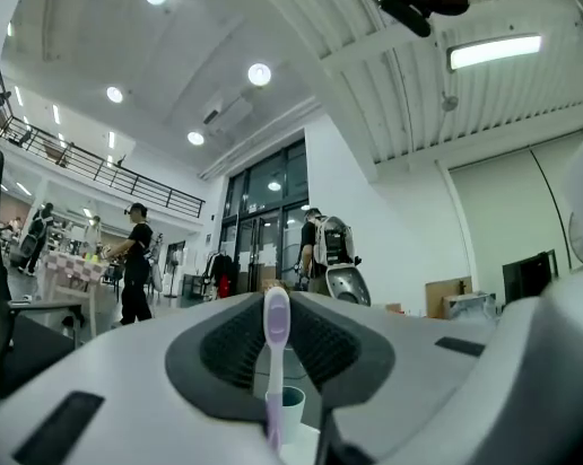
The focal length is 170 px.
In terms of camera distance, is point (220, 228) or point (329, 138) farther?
point (220, 228)

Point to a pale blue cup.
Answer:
(290, 404)

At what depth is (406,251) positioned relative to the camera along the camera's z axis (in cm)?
227.3

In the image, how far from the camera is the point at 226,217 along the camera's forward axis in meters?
5.734

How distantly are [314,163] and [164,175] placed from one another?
17.694 feet

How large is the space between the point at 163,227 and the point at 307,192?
17.440 feet

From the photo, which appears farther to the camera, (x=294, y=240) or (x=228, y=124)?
(x=228, y=124)

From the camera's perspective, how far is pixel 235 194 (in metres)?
5.840

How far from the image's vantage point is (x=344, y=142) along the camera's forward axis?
324.0cm

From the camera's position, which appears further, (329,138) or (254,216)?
(254,216)

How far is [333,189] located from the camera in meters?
3.183

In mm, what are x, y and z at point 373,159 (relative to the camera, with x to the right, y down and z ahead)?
(1422, -1208, 2623)

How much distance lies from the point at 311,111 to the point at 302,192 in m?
2.276

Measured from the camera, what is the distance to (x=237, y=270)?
4704 mm

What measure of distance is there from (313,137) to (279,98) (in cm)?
172.9

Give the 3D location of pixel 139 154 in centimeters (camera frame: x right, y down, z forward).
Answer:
(-534.8, -263.9, 426.8)

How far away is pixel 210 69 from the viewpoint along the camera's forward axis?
2996 millimetres

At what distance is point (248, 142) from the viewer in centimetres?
482.8
